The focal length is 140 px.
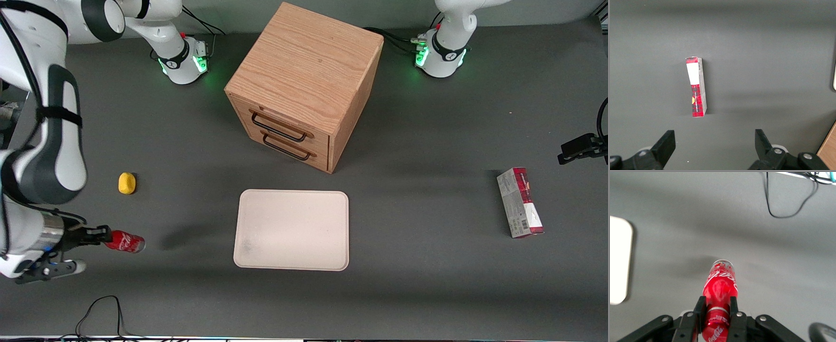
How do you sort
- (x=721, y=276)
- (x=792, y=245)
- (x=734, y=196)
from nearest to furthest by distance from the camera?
(x=721, y=276) < (x=734, y=196) < (x=792, y=245)

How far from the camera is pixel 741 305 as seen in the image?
0.438 meters

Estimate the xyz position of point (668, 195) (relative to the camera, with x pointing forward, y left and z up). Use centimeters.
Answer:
(37.7, 15.8, 17.1)

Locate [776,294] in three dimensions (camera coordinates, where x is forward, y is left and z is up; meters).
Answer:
(0.431, -0.163, -0.119)

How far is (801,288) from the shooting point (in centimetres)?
42.6

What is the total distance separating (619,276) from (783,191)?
0.550 m

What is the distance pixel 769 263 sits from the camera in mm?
412

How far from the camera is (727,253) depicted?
40.7 cm

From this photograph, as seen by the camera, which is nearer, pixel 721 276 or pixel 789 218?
pixel 721 276

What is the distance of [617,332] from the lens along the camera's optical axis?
45.9 centimetres

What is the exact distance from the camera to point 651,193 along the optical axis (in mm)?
376

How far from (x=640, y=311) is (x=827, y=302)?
0.612 meters

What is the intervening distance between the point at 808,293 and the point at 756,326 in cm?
41.5

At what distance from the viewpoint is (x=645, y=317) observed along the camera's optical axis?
0.448 m

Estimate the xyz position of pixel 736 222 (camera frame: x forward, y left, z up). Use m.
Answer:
(0.389, -0.034, 0.099)

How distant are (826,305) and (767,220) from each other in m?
0.336

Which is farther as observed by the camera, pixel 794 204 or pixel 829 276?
pixel 829 276

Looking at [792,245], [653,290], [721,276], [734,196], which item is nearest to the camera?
[721,276]

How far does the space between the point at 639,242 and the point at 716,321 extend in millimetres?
386

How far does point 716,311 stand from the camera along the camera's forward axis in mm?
131

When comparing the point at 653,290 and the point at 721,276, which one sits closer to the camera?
the point at 721,276

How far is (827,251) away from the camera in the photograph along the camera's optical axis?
404mm

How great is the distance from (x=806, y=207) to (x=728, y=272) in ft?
1.076
